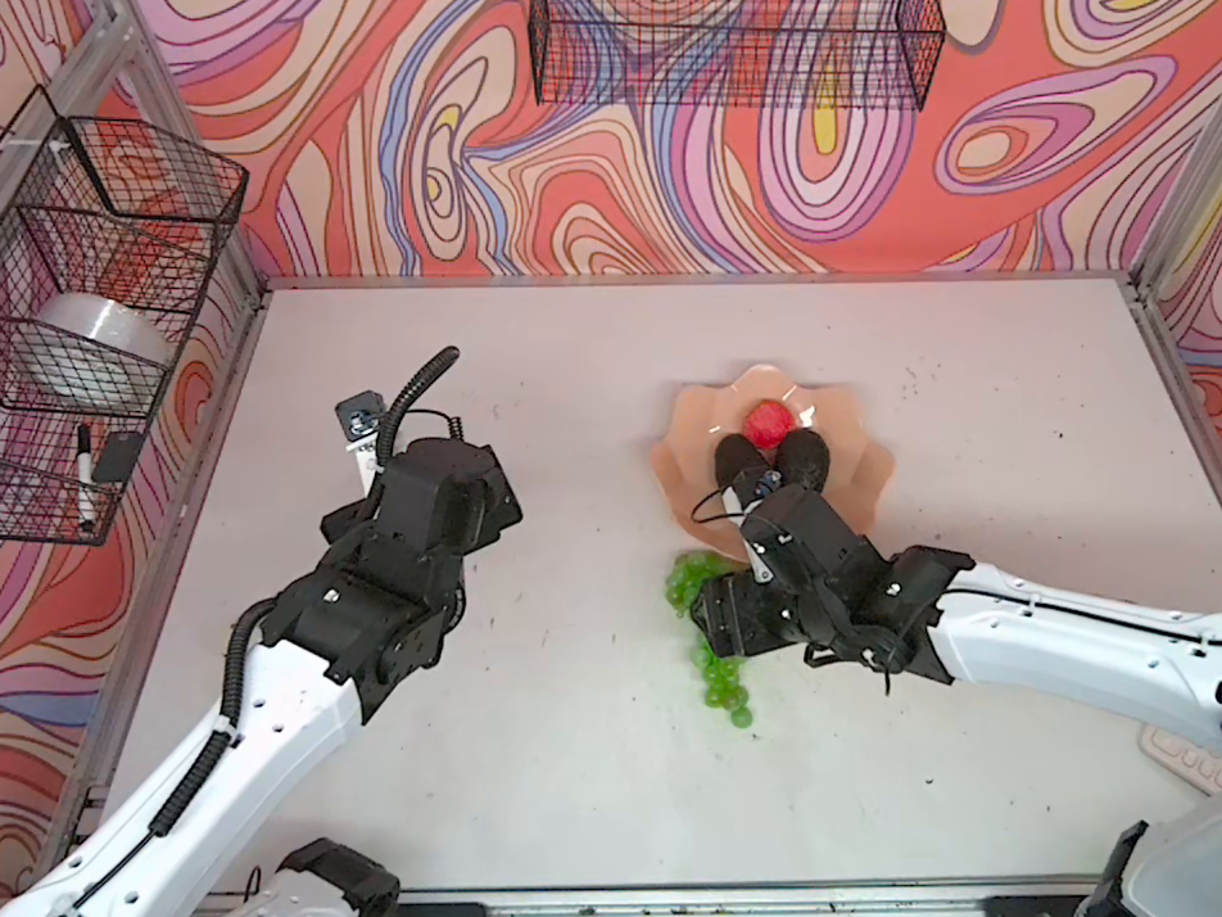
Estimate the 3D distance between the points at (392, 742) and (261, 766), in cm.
41.0
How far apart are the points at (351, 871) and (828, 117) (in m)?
0.891
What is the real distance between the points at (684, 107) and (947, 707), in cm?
70.5
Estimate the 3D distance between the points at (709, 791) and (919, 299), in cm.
69.0
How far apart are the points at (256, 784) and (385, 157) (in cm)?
81.8
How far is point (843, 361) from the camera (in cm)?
115.6
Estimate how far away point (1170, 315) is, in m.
1.255
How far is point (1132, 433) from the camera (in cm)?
109.8
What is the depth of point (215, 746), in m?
0.474
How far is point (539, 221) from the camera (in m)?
1.205
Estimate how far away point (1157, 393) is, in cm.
113.6
